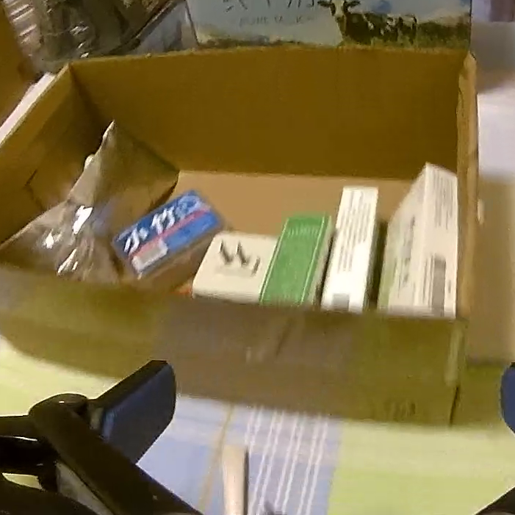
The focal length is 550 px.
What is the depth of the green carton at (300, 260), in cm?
36.3
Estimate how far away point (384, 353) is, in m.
0.250
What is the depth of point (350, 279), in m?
0.346
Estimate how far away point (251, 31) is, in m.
0.503
